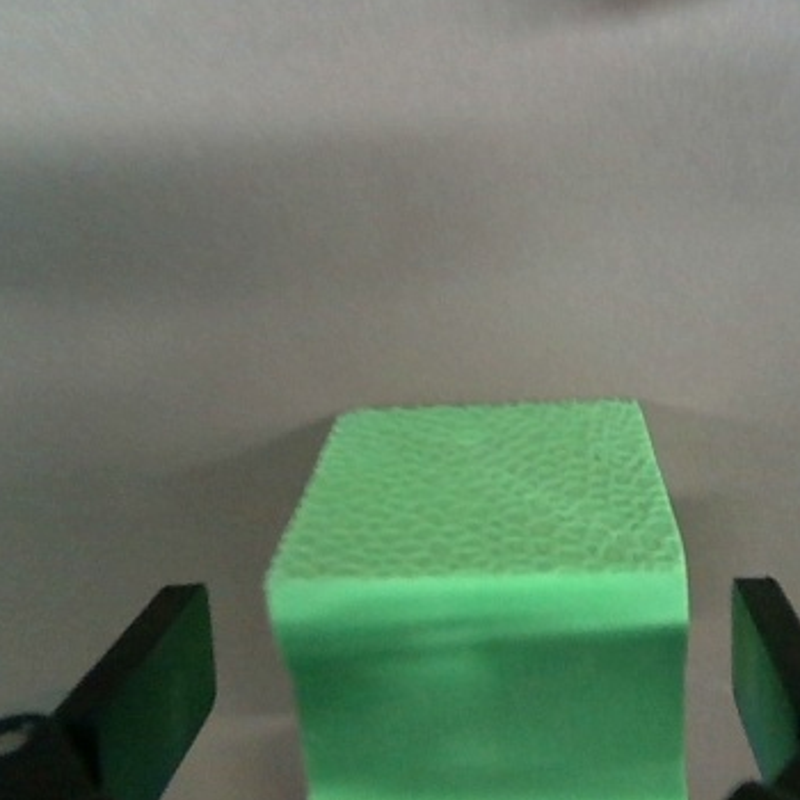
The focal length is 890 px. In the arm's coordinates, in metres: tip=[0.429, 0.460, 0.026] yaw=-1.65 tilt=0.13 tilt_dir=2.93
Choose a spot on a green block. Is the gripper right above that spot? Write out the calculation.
Green block: pixel (478, 611)
Spot straight below the gripper: (475, 593)
Offset right in the picture: about 0.003 m
Offset up in the picture: about 0.021 m (as if seen from straight overhead; perspective puts the point's pixel below the landing spot)
Picture right, in the arm's axes = (cos(yaw), sin(yaw)) = (cos(-1.65), sin(-1.65)) = (-0.079, -0.997)
Picture up, in the arm's axes = (-sin(yaw), cos(yaw)) = (0.997, -0.079)
Move = offset right * picture right + offset up * picture up = 0.003 * (-0.079, -0.997) + 0.021 * (0.997, -0.079) = (0.021, -0.005) m
New position = tip + move = (0.429, 0.460) + (0.021, -0.005) = (0.450, 0.455) m
Length of the move = sqrt(0.021^2 + (-0.005)^2) = 0.022 m
Lined up (within 0.02 m)? 0.022 >= 0.02, so no
